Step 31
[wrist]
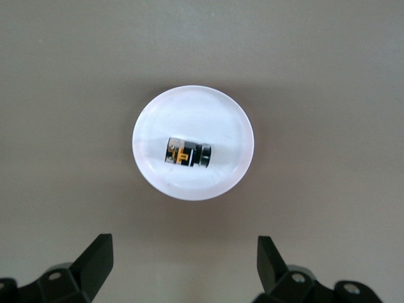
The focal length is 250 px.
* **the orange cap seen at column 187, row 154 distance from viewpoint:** 363 mm
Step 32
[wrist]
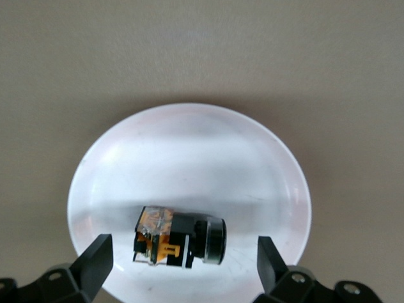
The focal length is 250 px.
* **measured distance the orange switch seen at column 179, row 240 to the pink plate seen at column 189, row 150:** 66 mm
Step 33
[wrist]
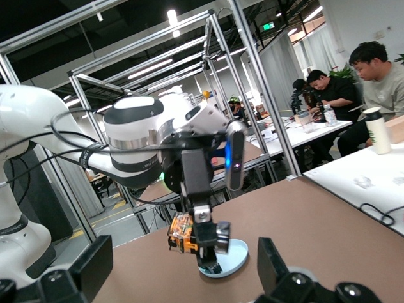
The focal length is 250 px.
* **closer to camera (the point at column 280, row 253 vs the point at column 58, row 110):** the point at column 58, row 110
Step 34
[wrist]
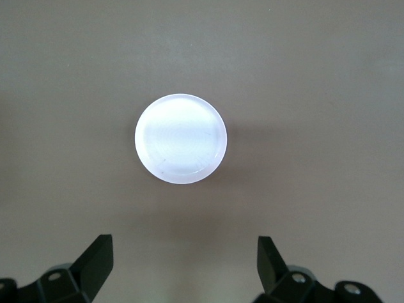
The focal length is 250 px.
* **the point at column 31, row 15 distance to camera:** 454 mm
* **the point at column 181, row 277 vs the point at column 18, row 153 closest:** the point at column 18, row 153
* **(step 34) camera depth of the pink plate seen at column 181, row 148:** 519 mm
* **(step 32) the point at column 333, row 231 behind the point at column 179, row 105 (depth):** 44 mm
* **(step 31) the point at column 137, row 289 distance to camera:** 499 mm
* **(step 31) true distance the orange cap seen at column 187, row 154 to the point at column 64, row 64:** 217 mm
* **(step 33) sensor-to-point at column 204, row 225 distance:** 351 mm
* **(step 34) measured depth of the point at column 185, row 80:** 489 mm
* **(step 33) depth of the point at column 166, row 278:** 908 mm
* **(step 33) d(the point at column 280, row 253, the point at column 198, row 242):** 564 mm
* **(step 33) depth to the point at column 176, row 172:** 418 mm
